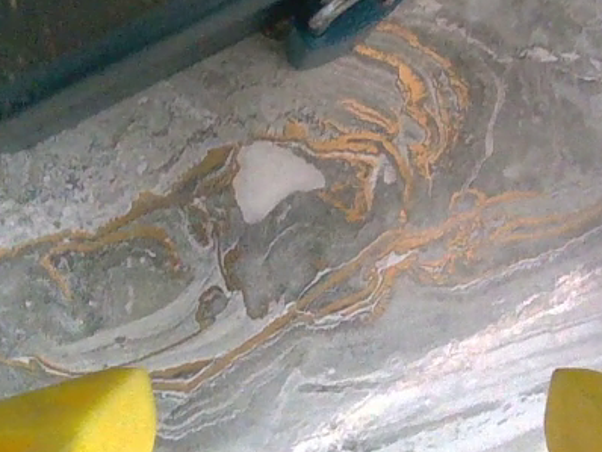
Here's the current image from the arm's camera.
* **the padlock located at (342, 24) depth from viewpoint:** 109 mm
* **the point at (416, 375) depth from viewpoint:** 159 mm
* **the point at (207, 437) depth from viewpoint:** 153 mm
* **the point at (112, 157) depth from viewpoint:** 137 mm
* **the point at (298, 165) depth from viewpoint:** 144 mm
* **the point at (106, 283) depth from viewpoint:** 142 mm
